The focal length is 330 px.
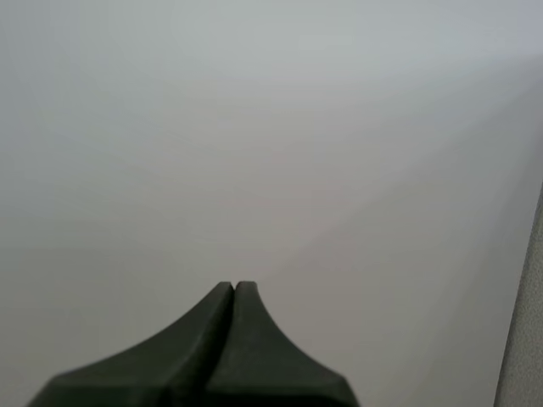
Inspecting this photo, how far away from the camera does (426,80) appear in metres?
0.319

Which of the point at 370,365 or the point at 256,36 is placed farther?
the point at 370,365

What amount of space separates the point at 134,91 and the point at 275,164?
135 mm

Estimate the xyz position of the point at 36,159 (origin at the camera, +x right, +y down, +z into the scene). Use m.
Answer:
(-0.196, -0.039, 0.268)

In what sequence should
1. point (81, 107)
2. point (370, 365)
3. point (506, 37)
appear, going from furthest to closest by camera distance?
1. point (370, 365)
2. point (506, 37)
3. point (81, 107)

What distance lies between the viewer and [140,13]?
0.259 meters

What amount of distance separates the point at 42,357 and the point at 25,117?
0.216 meters

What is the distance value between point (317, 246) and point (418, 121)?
0.161 meters

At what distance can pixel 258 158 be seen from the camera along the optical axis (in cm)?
30.5

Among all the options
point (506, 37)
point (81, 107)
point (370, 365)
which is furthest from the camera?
point (370, 365)

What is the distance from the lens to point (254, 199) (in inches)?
12.33

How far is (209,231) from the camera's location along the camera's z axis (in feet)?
1.021

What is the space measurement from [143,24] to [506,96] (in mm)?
357

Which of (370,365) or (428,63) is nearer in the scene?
(428,63)

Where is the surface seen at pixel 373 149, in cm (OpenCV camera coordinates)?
(9.9, -5.7, 32.4)

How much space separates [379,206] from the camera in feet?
1.110

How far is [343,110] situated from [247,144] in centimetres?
9.6

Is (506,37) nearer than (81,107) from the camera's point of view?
No

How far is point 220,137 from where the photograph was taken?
29.4 centimetres

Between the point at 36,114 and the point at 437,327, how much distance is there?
459 mm

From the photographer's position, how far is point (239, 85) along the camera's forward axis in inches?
11.34

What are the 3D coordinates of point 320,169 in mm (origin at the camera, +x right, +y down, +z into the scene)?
(45, -36, 318)

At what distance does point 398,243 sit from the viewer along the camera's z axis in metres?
0.352
